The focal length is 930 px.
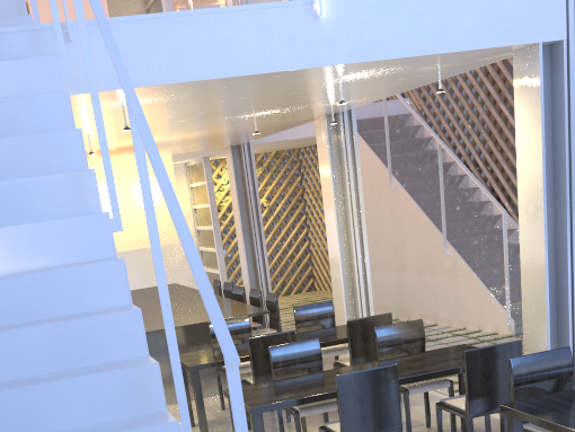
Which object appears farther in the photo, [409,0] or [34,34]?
[409,0]

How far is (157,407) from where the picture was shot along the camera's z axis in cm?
174

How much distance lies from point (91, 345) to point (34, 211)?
43 cm

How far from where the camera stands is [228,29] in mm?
2717

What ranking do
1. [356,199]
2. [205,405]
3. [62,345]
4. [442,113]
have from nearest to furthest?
[62,345]
[205,405]
[356,199]
[442,113]

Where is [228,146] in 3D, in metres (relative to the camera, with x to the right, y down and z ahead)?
(-0.39, -0.41, 6.52)

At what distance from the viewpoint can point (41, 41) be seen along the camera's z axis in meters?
2.57

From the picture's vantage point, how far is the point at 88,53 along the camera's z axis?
2.07 meters

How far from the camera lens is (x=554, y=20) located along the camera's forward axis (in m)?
3.00

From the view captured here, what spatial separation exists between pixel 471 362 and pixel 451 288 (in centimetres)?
300

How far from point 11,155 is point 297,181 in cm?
667

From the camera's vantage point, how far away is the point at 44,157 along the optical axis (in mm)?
2240

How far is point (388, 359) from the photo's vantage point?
10.9 ft

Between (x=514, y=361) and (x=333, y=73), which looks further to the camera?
(x=333, y=73)

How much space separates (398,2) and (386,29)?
0.08 m

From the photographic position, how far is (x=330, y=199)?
4.80 metres

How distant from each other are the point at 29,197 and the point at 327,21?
105 cm

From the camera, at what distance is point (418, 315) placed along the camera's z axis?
6152 mm

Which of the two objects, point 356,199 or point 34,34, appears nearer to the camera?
point 34,34

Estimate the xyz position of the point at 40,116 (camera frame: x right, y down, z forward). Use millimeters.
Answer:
(-576, -212, 2349)

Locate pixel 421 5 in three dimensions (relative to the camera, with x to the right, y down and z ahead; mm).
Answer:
(364, -535, 2879)

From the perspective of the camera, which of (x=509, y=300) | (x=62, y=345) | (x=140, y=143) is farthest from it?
(x=509, y=300)

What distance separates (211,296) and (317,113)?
3374 mm
